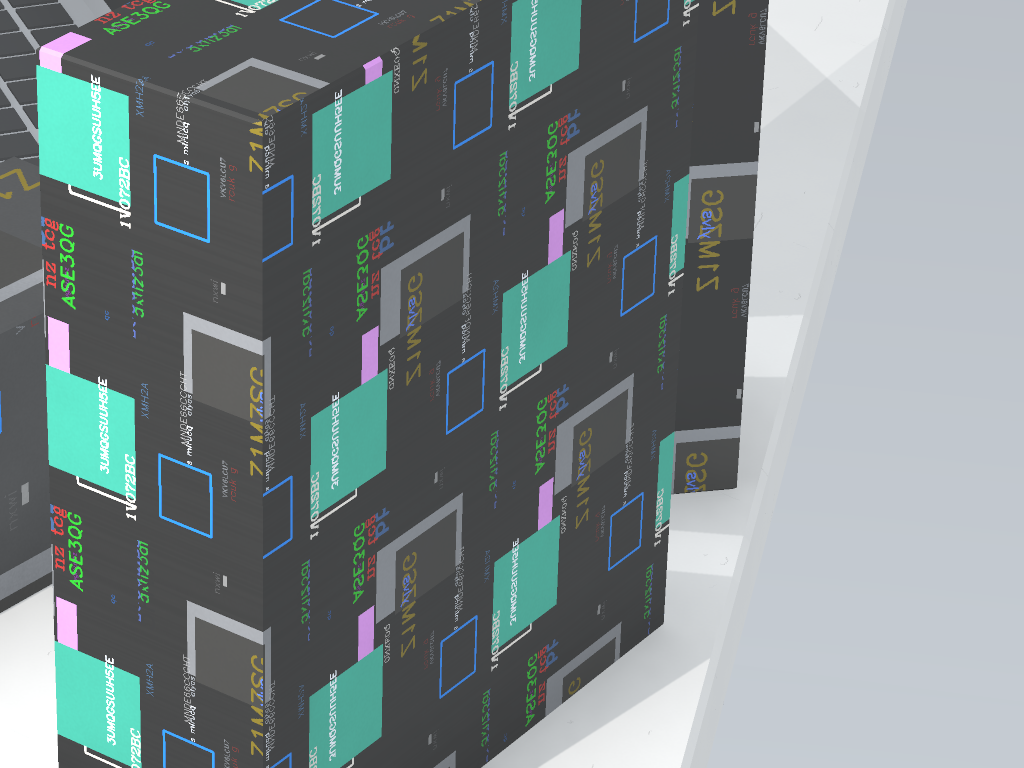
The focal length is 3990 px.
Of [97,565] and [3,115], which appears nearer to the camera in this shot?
[97,565]

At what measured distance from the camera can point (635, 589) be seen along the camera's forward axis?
1.042 m

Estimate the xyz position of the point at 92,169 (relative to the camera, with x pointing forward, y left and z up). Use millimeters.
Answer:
(868, 91, 47)

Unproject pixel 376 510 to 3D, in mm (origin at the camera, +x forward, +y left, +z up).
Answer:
(920, 31, -29)

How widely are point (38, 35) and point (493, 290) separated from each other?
1.492ft

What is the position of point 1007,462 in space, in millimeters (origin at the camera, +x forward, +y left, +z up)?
(2931, -364, -58)

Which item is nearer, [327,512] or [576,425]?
[327,512]

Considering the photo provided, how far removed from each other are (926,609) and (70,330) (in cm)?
190.5

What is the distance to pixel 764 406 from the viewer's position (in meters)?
1.168

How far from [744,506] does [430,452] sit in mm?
205

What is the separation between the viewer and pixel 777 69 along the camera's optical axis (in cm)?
137.5

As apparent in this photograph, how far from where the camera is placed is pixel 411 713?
0.963m

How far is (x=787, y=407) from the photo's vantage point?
3.858 ft

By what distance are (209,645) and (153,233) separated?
0.102 metres

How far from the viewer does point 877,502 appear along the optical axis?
9.433ft

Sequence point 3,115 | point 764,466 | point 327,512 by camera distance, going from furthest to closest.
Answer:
1. point 3,115
2. point 764,466
3. point 327,512

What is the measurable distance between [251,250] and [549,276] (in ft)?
0.402

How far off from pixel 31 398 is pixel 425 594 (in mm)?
144

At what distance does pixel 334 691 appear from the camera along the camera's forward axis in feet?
3.049

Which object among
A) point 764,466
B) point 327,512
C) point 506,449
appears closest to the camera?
point 327,512

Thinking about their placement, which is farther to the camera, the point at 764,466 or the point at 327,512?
the point at 764,466

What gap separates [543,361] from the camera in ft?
3.164

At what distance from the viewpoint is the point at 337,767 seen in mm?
941
